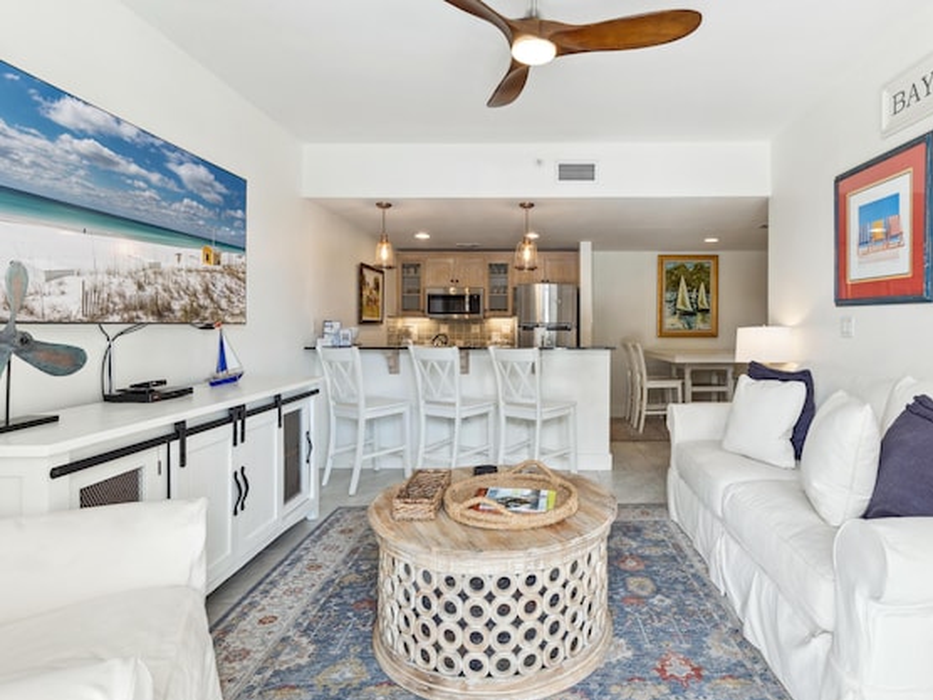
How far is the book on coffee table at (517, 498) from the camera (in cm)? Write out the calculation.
Endpoints: (478, 495), (556, 497)
Physical size: about 29.7 cm
Size in pixels = sqrt((556 - 478)^2 + (497 - 495)^2) = 78 px
Focal length: about 510 px
Depth = focal length * physical size / size in pixels = 510 * 29.7 / 78 = 194.2 cm
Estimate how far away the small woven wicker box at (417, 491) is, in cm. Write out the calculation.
Endpoints: (394, 519), (451, 471)
Physical size: about 27.0 cm
Size in pixels = sqrt((451 - 394)^2 + (519 - 471)^2) = 75 px
Depth = focal length * physical size / size in pixels = 510 * 27.0 / 75 = 183.6 cm
